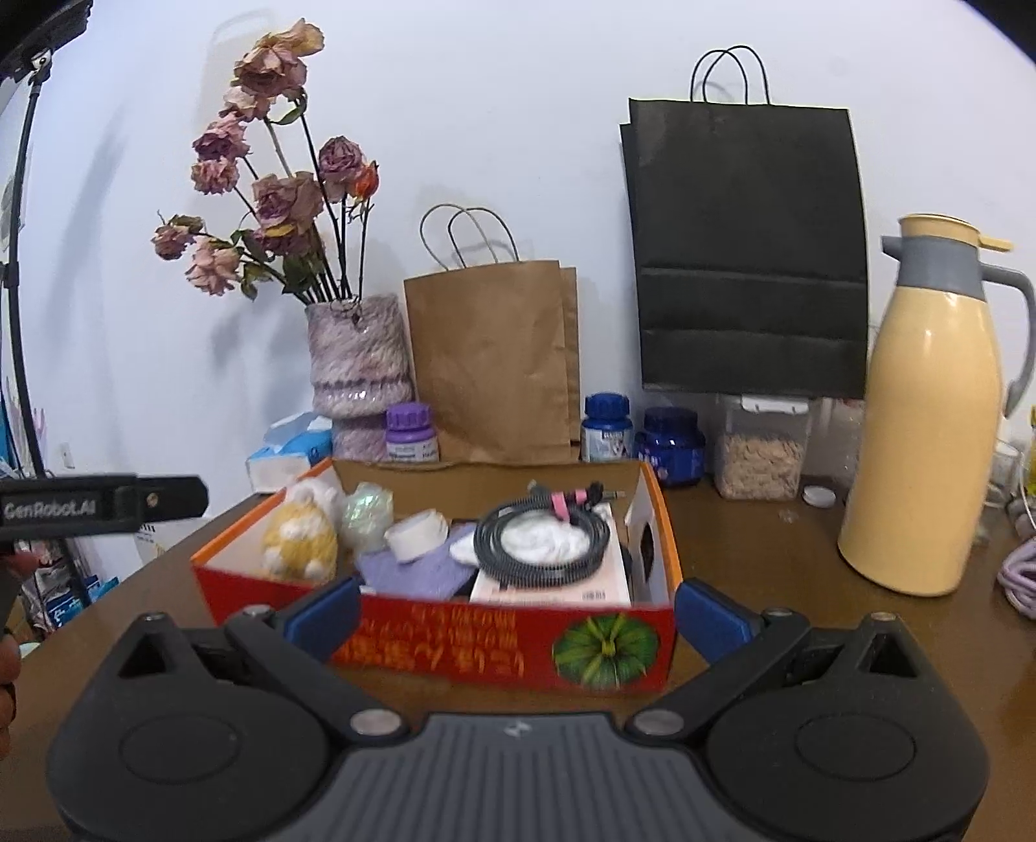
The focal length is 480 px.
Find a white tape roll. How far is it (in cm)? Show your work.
Position in the image: (418, 535)
Edge pixels: (389, 549), (447, 521)
Span in pixels = √((447 - 389)² + (549 - 521)²) = 64 px
Actual span ≈ 5.4 cm
Depth = focal length · actual span / span in pixels = 480 · 5.4 / 64 = 40.5 cm
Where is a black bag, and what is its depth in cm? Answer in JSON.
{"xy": [752, 253], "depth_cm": 40.6}
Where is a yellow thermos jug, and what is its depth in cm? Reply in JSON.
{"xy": [926, 421], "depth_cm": 26.5}
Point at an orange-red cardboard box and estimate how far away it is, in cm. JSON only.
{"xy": [454, 642], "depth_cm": 25.5}
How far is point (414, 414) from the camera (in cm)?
54.5
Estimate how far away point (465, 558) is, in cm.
31.0
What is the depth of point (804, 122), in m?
0.332
